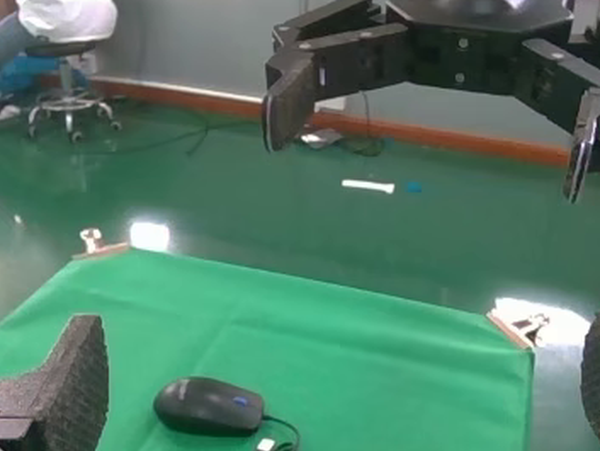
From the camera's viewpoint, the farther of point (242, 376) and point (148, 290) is point (148, 290).
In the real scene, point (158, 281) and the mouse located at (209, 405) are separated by 268 millimetres, point to point.
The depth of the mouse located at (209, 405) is 690 millimetres.
